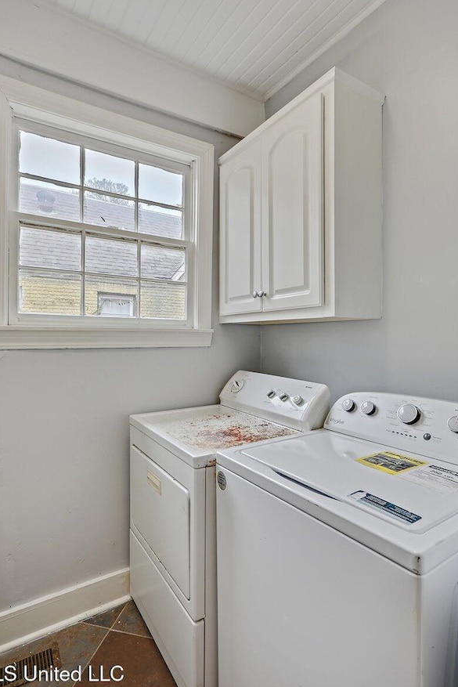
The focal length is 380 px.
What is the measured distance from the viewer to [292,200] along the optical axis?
1.60m

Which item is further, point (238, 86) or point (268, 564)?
point (238, 86)

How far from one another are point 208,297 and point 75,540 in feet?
4.41

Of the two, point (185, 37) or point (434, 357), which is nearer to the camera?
point (434, 357)

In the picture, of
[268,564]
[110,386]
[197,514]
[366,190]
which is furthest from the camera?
[110,386]

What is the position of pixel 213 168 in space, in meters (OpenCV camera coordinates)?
(-0.09, -0.98, 2.08)

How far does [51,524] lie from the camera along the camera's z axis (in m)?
1.69

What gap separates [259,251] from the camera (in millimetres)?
1807

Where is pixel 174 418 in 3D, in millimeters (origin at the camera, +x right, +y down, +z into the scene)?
(-268, 364, 1843)

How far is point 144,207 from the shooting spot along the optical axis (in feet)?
6.43

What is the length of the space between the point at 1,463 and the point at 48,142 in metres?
1.45

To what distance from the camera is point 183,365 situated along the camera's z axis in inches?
80.2

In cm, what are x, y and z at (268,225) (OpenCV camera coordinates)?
(18, -55, 174)

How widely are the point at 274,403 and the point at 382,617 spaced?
1074 mm

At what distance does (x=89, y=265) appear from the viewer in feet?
5.91

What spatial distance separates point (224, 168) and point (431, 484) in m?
1.80

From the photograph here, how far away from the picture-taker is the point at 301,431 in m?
1.57

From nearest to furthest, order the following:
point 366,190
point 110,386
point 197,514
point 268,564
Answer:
point 268,564 < point 197,514 < point 366,190 < point 110,386

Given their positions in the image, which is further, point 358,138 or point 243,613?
point 358,138

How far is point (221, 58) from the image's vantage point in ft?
6.19

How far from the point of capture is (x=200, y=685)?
1287 millimetres

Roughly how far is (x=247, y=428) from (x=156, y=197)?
1.31 metres

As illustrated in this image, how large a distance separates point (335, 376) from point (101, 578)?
1462mm
